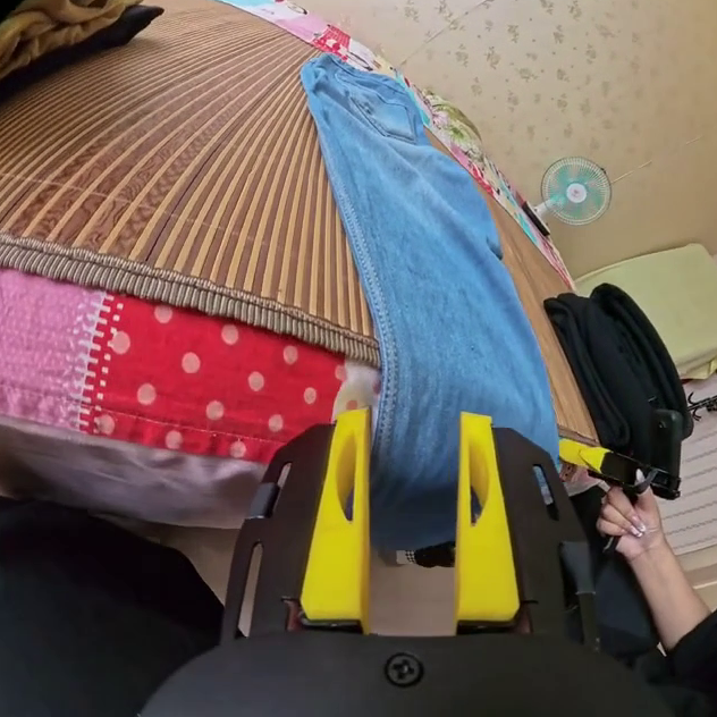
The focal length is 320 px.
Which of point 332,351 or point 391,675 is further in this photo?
point 332,351

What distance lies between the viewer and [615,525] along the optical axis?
0.281 meters

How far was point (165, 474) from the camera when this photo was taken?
0.148 m

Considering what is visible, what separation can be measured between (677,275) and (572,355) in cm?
212.2

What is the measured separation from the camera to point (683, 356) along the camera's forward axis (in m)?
1.358

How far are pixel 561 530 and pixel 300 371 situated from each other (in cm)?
13.7

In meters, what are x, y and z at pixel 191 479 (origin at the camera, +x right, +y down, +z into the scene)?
(-0.093, 0.060, 0.155)

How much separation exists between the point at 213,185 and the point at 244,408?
141 mm

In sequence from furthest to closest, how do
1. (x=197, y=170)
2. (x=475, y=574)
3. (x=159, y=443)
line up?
(x=197, y=170), (x=159, y=443), (x=475, y=574)

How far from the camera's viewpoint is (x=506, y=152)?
1347mm

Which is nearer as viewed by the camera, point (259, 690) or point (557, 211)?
point (259, 690)

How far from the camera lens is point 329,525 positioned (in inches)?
2.94

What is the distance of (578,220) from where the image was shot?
1275mm

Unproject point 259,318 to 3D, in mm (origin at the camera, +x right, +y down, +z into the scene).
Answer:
(-47, -20, 152)

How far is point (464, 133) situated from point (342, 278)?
120.6 cm

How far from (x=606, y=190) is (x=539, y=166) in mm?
385

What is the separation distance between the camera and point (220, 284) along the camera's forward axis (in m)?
0.149

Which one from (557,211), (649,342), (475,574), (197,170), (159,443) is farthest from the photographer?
(557,211)

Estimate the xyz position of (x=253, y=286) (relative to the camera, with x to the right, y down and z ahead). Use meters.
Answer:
(-0.053, -0.037, 0.159)

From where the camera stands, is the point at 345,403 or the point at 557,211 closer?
the point at 345,403

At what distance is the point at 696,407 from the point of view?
4.484 feet

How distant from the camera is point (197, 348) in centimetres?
13.8

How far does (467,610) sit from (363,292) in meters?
0.187
